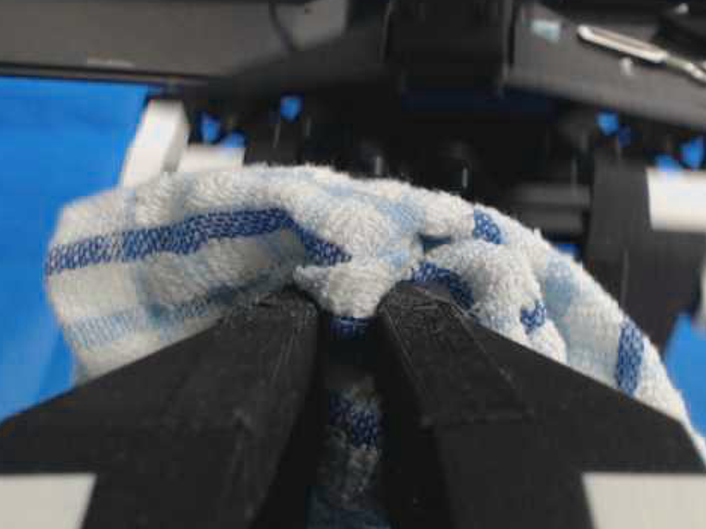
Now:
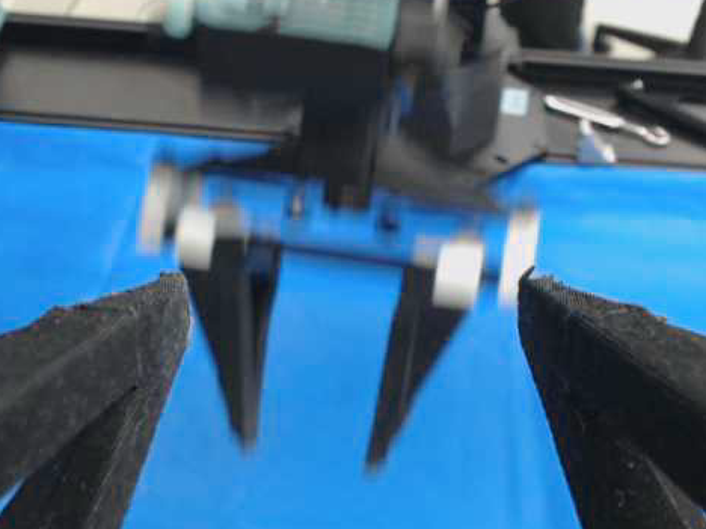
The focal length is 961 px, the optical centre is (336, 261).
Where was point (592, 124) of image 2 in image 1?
[632, 58]
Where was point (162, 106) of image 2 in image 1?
[147, 48]
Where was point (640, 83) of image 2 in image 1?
[685, 7]
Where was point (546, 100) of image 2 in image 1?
[581, 31]
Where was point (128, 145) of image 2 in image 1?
[109, 98]
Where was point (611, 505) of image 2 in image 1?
on the gripper
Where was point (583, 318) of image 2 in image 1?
on the gripper
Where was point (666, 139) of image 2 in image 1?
out of view
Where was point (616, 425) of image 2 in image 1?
on the gripper
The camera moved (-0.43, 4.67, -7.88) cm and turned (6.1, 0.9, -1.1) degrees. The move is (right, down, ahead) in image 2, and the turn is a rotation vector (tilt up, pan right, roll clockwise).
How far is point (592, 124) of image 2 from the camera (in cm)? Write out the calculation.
Match in image 1: (632, 58)
Lens distortion: small
Without the rotation = (632, 58) rotated by (-6.1, -0.9, 1.1) degrees = (614, 169)
Parallax in y = 169 - 124 = 45 px
Pixels from centre = 169 - 261 = -92 px
Depth = (focal length * move down - pixels from centre * move ahead) / parallax = (961 * 4.67 - (-92) * (-7.88)) / 45 = (4487.87 - 724.96) / 45 = 3762.91 / 45 = 83.6 cm
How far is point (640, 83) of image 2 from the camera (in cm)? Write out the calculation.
Match in image 1: (685, 7)
Lens distortion: small
Without the rotation = (685, 7) rotated by (-6.1, -0.9, 1.1) degrees = (664, 121)
Parallax in y = 121 - 83 = 38 px
Pixels from centre = 121 - 261 = -140 px
Depth = (focal length * move down - pixels from centre * move ahead) / parallax = (961 * 4.67 - (-140) * (-7.88)) / 38 = (4487.87 - 1103.2) / 38 = 3384.67 / 38 = 89.1 cm
